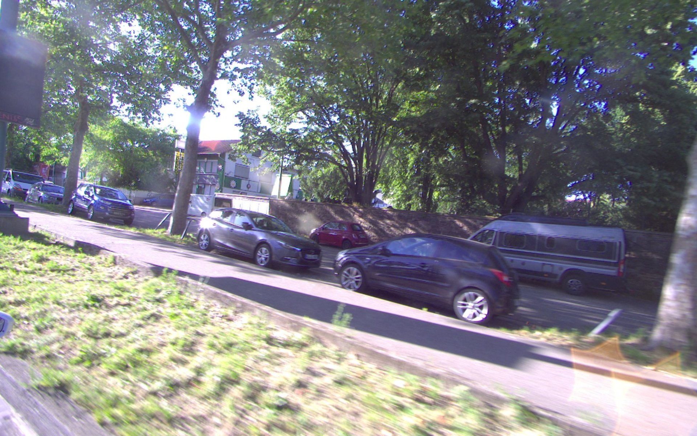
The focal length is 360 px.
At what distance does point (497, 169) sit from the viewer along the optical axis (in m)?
20.0

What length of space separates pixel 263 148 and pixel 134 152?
2528 centimetres

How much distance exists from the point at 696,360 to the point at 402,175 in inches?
1121

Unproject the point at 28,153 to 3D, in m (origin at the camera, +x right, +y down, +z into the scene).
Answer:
(-54.45, -12.16, 60.74)

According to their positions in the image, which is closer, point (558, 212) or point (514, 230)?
point (514, 230)

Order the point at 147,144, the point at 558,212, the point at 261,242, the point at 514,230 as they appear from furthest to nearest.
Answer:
the point at 147,144, the point at 558,212, the point at 514,230, the point at 261,242

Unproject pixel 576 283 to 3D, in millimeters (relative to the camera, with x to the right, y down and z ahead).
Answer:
(8252, 1966, 13041)

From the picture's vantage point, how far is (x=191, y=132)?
12.7 meters

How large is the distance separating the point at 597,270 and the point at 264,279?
471 inches

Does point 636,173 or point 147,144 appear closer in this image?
point 636,173

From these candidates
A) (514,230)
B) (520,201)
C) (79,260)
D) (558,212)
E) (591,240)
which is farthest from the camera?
(558,212)

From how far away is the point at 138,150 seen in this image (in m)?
40.9

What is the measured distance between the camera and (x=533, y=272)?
45.5 ft

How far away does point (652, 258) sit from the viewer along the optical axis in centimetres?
1380

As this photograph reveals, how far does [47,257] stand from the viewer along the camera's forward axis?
6.12 metres

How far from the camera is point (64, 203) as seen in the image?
62.2 ft

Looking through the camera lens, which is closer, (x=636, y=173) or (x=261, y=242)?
(x=261, y=242)

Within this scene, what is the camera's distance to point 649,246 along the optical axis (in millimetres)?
13867

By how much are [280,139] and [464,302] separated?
19.2 metres

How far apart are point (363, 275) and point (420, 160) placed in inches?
948

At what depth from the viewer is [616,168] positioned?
15790 millimetres

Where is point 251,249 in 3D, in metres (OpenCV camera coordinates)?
(-2.69, 0.55, 9.71)

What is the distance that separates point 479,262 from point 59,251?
7.94 m
